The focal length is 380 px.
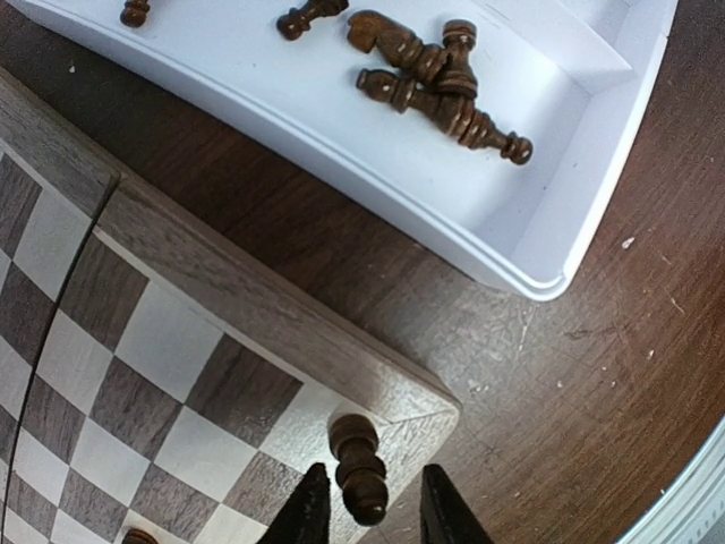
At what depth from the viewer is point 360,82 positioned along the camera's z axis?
0.404ft

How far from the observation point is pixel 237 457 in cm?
11.8

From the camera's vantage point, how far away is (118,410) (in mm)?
110

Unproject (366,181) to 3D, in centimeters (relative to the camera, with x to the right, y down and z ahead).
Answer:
(-0.2, -2.7, 9.9)

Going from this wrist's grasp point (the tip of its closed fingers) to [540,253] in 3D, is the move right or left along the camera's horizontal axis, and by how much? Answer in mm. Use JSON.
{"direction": "right", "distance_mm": 58}

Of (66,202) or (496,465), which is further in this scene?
(496,465)

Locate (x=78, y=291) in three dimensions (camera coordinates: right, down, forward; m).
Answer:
(-0.100, 0.003, 0.104)

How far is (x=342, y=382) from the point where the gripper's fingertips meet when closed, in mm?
36

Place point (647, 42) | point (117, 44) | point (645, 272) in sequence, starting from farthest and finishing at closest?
point (645, 272) > point (647, 42) > point (117, 44)

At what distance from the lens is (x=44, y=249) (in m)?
0.100

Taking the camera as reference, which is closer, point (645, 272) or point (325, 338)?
point (325, 338)

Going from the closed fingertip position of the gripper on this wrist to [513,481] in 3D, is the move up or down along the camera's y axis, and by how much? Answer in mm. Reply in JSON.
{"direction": "down", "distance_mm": 45}

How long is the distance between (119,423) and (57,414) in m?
0.031

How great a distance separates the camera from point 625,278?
159mm

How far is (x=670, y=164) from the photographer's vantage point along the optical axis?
0.158 m

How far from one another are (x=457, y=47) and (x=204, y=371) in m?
0.146

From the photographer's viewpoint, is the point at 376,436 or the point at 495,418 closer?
the point at 376,436

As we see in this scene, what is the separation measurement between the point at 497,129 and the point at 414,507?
0.543 feet

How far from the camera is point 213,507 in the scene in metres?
0.119

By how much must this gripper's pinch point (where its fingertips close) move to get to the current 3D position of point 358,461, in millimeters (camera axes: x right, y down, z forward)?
(-5, -3, 6)

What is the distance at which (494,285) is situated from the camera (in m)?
0.130

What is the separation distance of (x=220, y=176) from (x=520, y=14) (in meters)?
0.140

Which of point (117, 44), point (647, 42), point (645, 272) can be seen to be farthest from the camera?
point (645, 272)

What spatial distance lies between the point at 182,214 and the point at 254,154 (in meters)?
0.036

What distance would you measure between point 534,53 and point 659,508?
0.981ft

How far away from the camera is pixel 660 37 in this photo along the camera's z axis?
105mm

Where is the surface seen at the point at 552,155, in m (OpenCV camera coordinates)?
(0.076, -0.053, 0.143)
